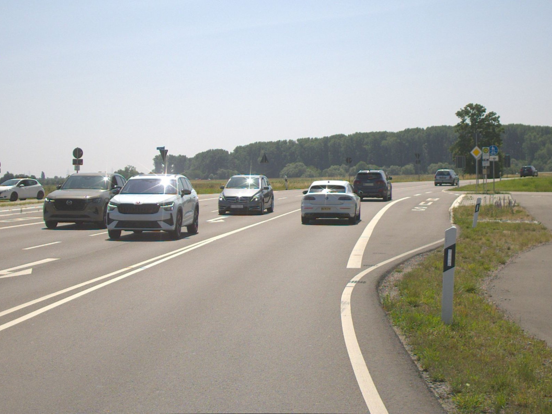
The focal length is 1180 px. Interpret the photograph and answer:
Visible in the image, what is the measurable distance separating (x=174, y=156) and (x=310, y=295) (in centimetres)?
5892

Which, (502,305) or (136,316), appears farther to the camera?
(502,305)

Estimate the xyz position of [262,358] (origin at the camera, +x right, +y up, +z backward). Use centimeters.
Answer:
(-12, -131, -1031)

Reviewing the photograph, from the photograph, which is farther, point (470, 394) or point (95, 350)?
point (95, 350)

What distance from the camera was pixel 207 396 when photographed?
8.54m

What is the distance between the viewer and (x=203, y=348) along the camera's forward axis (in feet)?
36.4

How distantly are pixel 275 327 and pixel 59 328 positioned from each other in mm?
2280

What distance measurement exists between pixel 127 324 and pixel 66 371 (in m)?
3.19

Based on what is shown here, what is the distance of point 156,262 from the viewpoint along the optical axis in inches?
875

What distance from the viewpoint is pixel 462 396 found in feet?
29.2

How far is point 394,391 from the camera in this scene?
886 cm

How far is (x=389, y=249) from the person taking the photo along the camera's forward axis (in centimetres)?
2626

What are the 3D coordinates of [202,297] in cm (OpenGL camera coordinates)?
(-98, -120, -1578)

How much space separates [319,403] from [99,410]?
1.56 meters

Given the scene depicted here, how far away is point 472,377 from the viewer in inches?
369

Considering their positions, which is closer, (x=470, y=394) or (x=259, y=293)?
(x=470, y=394)

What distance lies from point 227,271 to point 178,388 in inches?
430

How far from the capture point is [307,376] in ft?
31.0

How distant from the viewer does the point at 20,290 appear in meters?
16.6

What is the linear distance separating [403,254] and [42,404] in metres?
17.2

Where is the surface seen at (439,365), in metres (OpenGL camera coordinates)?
(1.40, -1.35, -10.17)

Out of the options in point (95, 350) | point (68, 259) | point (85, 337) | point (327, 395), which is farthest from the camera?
point (68, 259)

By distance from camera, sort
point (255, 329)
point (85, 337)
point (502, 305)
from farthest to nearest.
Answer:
point (502, 305) → point (255, 329) → point (85, 337)
